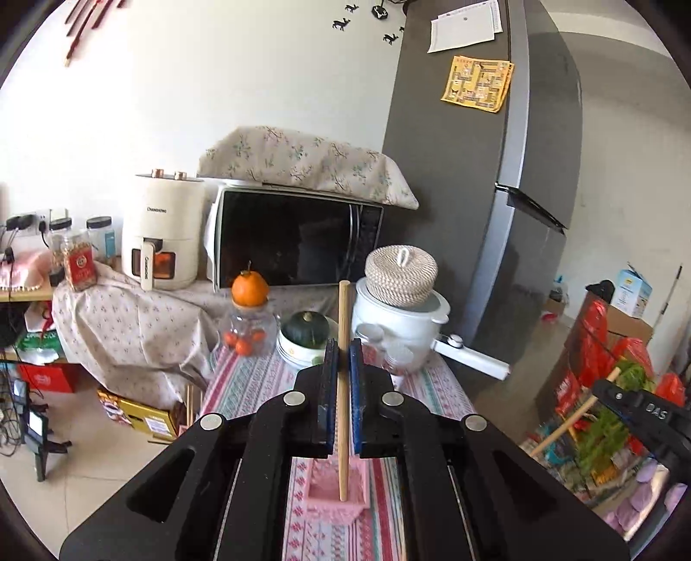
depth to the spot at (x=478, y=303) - 0.69 metres
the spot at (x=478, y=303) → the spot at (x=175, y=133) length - 1.06 metres
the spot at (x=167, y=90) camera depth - 0.54 metres
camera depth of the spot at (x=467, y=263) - 0.71 metres
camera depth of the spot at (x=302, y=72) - 0.73 metres
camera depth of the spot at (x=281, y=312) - 0.69 metres
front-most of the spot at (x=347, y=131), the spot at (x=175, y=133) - the spot at (x=175, y=133)
